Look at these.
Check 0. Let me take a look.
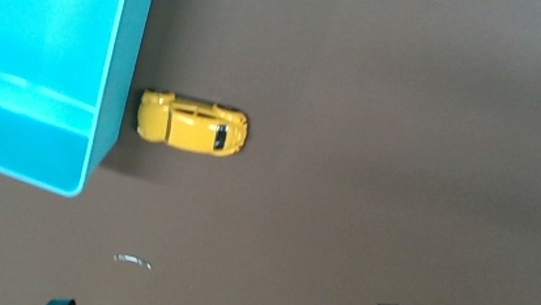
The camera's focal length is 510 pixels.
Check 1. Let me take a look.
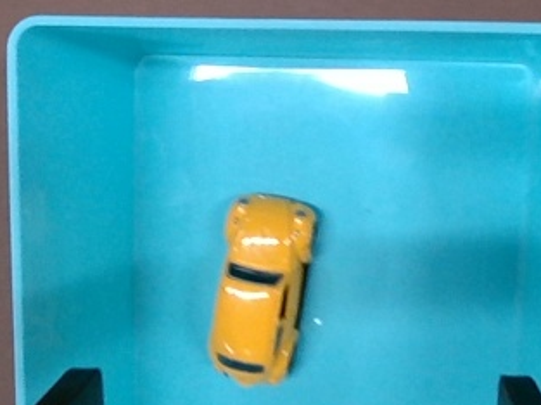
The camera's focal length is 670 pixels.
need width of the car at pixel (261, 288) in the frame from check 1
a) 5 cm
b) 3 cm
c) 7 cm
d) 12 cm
a
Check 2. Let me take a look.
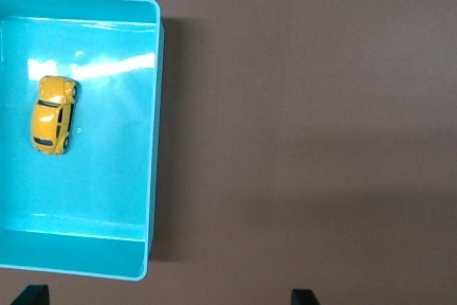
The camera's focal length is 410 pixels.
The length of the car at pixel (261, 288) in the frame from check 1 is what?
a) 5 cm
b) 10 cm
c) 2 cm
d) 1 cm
b
